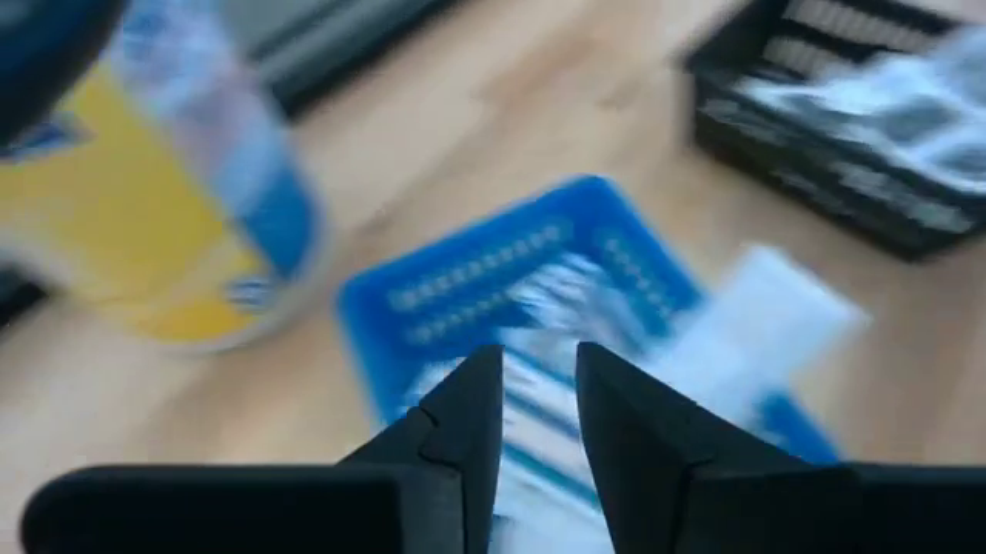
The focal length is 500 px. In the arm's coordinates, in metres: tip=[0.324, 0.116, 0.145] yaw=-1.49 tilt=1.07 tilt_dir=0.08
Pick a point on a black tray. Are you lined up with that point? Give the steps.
Black tray: pixel (781, 37)
Going straight down, the gripper lands at: (527, 496)
Error right in the picture ≈ 0.156 m
Error up in the picture ≈ 0.240 m
Picture right, in the arm's axes = (cos(yaw), sin(yaw)) = (cos(-1.49), sin(-1.49)) = (0.081, -0.997)
Picture up, in the arm's axes = (-sin(yaw), cos(yaw)) = (0.997, 0.081)
Move = error right × picture right + error up × picture up = 0.156 × (0.081, -0.997) + 0.240 × (0.997, 0.081) = (0.252, -0.136) m
Target = tip + move = (0.324, 0.116) + (0.252, -0.136) = (0.576, -0.020) m
Distance to move = √(0.252² + (-0.136)²) = 0.286 m
Lined up (within 0.02 m)? 0.286 ≥ 0.02, so no
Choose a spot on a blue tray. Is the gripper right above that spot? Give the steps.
Blue tray: pixel (425, 308)
Going straight down, the gripper lands at: (527, 496)
Error right in the picture ≈ -0.040 m
Error up in the picture ≈ 0.068 m
Picture right, in the arm's axes = (cos(yaw), sin(yaw)) = (cos(-1.49), sin(-1.49)) = (0.081, -0.997)
Picture up, in the arm's axes = (-sin(yaw), cos(yaw)) = (0.997, 0.081)
Move = error right × picture right + error up × picture up = -0.040 × (0.081, -0.997) + 0.068 × (0.997, 0.081) = (0.065, 0.045) m
Target = tip + move = (0.324, 0.116) + (0.065, 0.045) = (0.389, 0.161) m
Distance to move = √(0.065² + 0.045²) = 0.079 m
Lined up (within 0.02 m)? 0.079 ≥ 0.02, so no
